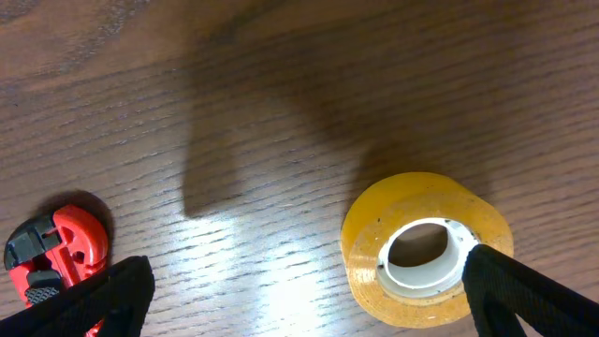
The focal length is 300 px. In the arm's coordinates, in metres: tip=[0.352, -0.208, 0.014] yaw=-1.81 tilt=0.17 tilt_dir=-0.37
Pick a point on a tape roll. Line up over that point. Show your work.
Tape roll: at (413, 296)
Where the gripper would land: (295, 238)
Offset right in the image: about 0.043 m
Offset up in the image: about -0.015 m
Image right, in the arm's axes = (cos(yaw), sin(yaw)) = (cos(-1.81), sin(-1.81)) = (-0.237, -0.972)
Image up, in the arm's axes = (-sin(yaw), cos(yaw)) = (0.972, -0.237)
Move = offset right * image right + offset up * image up = 0.043 * (-0.237, -0.972) + (-0.015) * (0.972, -0.237) = (-0.025, -0.038) m
New position = tip + move = (0.352, -0.208) + (-0.025, -0.038) = (0.327, -0.246) m
Distance to move = sqrt((-0.025)^2 + (-0.038)^2) = 0.045 m
Lined up before moving (within 0.02 m)? 0.045 >= 0.02, so no
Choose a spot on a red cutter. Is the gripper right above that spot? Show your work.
Red cutter: at (57, 244)
Where the gripper would land: (295, 238)
Offset right in the image: about -0.088 m
Offset up in the image: about 0.001 m
Image right, in the arm's axes = (cos(yaw), sin(yaw)) = (cos(-1.81), sin(-1.81)) = (-0.237, -0.972)
Image up, in the arm's axes = (-sin(yaw), cos(yaw)) = (0.972, -0.237)
Move = offset right * image right + offset up * image up = -0.088 * (-0.237, -0.972) + 0.001 * (0.972, -0.237) = (0.022, 0.085) m
New position = tip + move = (0.352, -0.208) + (0.022, 0.085) = (0.374, -0.123) m
Distance to move = sqrt(0.022^2 + 0.085^2) = 0.088 m
Lined up (within 0.02 m)? 0.088 >= 0.02, so no
